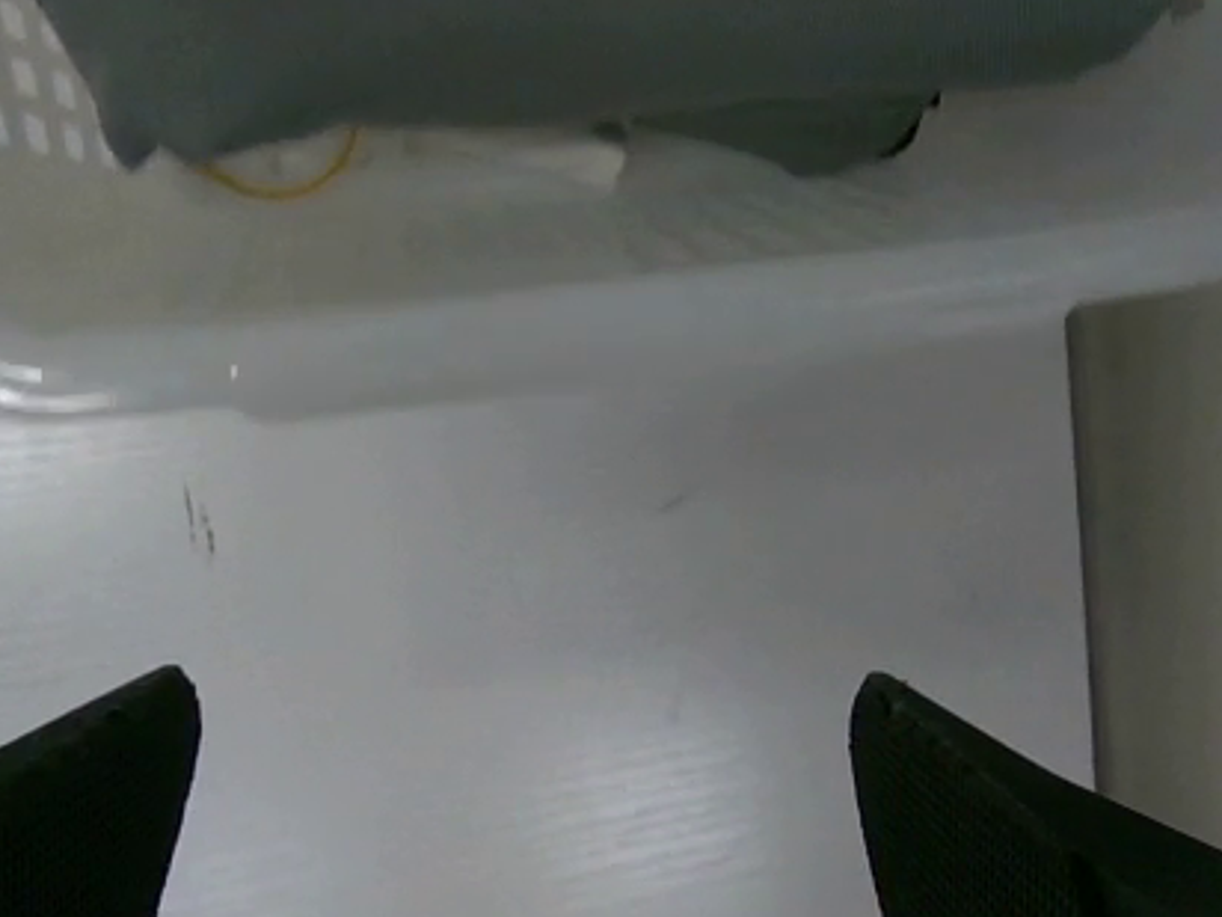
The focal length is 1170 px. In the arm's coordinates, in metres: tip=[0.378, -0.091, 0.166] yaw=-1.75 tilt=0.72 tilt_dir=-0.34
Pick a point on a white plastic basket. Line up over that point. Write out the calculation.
White plastic basket: at (22, 274)
Where the gripper would land: (466, 529)
Error right in the picture ≈ -0.077 m
Error up in the picture ≈ 0.056 m
Picture right, in the arm's axes = (cos(yaw), sin(yaw)) = (cos(-1.75), sin(-1.75)) = (-0.178, -0.984)
Picture up, in the arm's axes = (-sin(yaw), cos(yaw)) = (0.984, -0.178)
Move = error right · picture right + error up · picture up = -0.077 · (-0.178, -0.984) + 0.056 · (0.984, -0.178) = (0.069, 0.066) m
New position = tip + move = (0.378, -0.091) + (0.069, 0.066) = (0.447, -0.025) m
Distance to move = √(0.069² + 0.066²) = 0.095 m
Lined up already (within 0.02 m)? 0.095 ≥ 0.02, so no
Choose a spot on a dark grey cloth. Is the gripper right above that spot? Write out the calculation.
Dark grey cloth: at (247, 13)
Where the gripper would land: (466, 529)
Error right in the picture ≈ -0.036 m
Error up in the picture ≈ 0.092 m
Picture right, in the arm's axes = (cos(yaw), sin(yaw)) = (cos(-1.75), sin(-1.75)) = (-0.178, -0.984)
Picture up, in the arm's axes = (-sin(yaw), cos(yaw)) = (0.984, -0.178)
Move = error right · picture right + error up · picture up = -0.036 · (-0.178, -0.984) + 0.092 · (0.984, -0.178) = (0.097, 0.019) m
New position = tip + move = (0.378, -0.091) + (0.097, 0.019) = (0.475, -0.072) m
Distance to move = √(0.097² + 0.019²) = 0.099 m
Lined up (within 0.02 m)? 0.099 ≥ 0.02, so no
